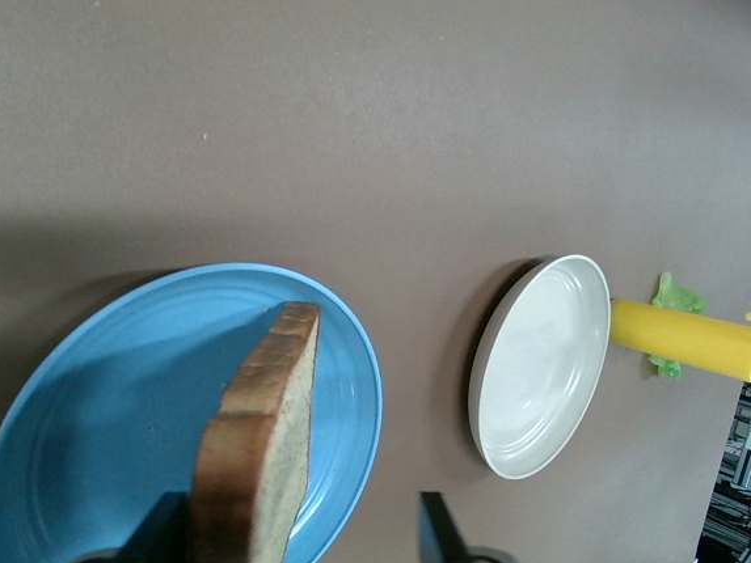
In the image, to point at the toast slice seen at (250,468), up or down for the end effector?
up

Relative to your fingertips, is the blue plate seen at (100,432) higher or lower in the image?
higher

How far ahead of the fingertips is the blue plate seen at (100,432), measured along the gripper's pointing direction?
approx. 6.0 cm

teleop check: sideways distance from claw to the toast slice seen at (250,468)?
1.3 cm to the left

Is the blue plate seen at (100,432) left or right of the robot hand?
left

